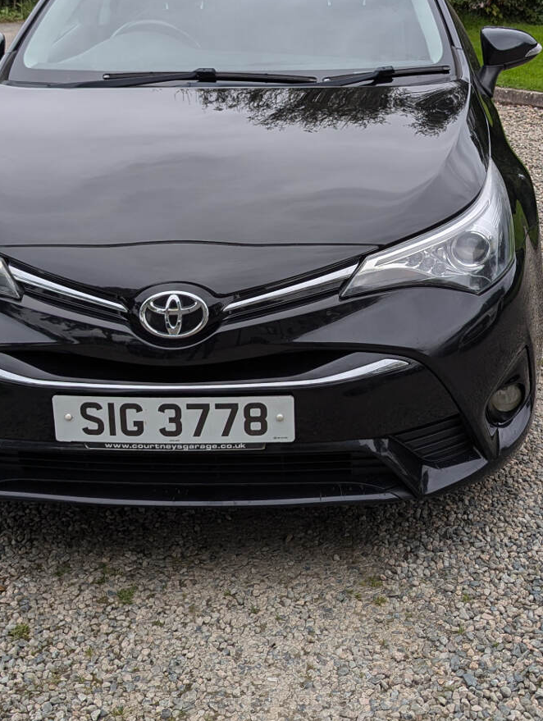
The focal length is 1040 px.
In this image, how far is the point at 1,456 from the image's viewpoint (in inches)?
91.3

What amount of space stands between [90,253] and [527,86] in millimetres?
7882

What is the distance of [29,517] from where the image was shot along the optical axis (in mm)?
2748

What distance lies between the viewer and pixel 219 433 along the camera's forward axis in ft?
7.21

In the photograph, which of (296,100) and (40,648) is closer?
(40,648)

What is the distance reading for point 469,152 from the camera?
8.67ft

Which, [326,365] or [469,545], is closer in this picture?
[326,365]

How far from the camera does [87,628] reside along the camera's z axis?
235cm

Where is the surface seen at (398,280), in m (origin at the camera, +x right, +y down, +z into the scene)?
(0.28, -0.18, 2.26)

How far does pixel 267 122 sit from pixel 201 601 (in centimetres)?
123

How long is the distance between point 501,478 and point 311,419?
921 mm

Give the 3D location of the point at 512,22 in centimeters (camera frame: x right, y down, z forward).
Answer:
(345, -482, 1431)

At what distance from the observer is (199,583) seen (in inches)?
97.9

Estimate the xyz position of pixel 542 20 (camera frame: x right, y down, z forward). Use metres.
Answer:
(4.07, -5.08, 14.98)

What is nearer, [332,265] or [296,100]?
[332,265]

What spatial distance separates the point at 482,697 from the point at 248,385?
76cm

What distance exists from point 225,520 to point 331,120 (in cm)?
108

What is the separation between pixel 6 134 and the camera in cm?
278

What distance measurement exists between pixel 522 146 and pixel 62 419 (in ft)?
18.0

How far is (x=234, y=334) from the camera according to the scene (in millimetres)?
2170

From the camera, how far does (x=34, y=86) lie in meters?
3.11
